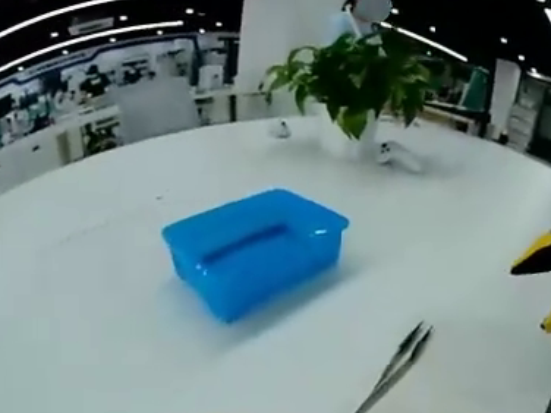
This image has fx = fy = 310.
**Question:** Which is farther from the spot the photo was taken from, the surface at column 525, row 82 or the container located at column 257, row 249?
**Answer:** The surface at column 525, row 82

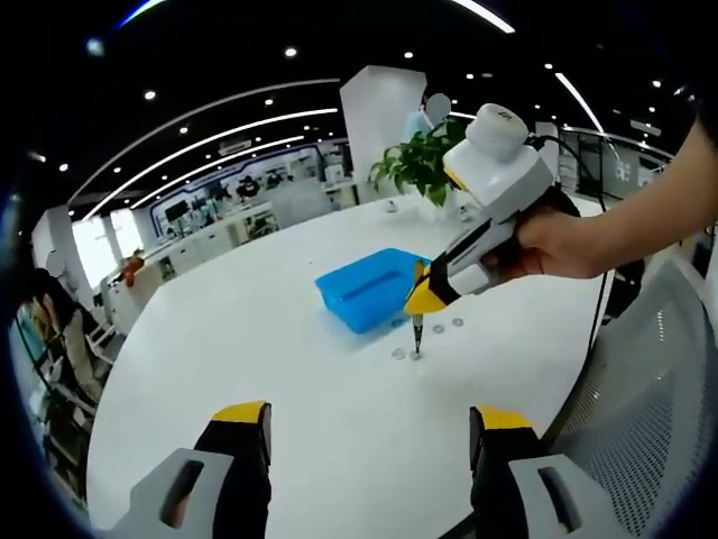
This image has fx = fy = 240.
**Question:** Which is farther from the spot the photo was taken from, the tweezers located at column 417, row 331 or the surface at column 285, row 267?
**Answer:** The surface at column 285, row 267

